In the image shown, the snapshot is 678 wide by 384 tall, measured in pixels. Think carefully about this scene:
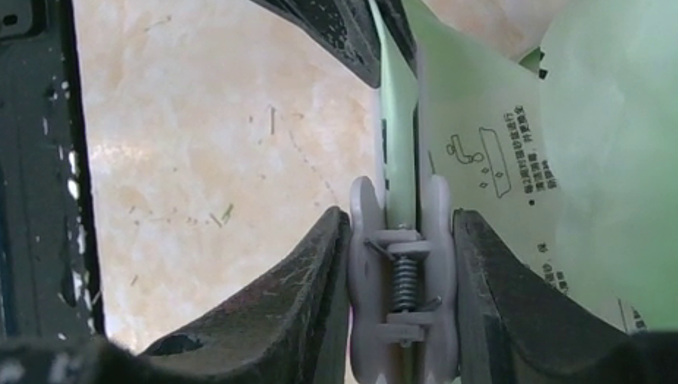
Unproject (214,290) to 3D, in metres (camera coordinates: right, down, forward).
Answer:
(-0.071, 0.057, 0.392)

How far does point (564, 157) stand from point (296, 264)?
0.106 m

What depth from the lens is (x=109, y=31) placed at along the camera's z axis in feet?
1.310

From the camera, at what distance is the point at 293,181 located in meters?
0.365

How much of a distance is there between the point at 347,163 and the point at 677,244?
0.726 feet

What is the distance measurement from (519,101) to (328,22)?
0.071 m

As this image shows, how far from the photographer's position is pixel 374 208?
5.59 inches

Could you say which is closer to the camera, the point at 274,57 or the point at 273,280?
the point at 273,280

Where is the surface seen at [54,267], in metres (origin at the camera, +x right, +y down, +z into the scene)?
(-0.176, 0.046, 0.431)

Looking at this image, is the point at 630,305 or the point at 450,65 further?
the point at 450,65

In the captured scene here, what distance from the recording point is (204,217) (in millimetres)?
389

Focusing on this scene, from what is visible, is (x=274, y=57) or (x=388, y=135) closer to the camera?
(x=388, y=135)

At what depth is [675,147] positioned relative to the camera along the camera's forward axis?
0.496 ft

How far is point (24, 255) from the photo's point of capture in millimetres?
437

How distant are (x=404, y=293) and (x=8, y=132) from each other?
14.89 inches

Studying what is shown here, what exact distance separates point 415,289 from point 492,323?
4.9cm

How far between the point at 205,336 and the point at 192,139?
1.051ft

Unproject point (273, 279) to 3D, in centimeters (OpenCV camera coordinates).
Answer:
(-1.0, 1.4, 10.5)

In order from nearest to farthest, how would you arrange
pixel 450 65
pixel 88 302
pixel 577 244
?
pixel 577 244 → pixel 450 65 → pixel 88 302

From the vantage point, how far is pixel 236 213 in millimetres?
381

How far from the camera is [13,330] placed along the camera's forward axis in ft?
1.464

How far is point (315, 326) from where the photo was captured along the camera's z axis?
8.4cm

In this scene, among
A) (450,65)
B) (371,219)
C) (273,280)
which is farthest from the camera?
(450,65)
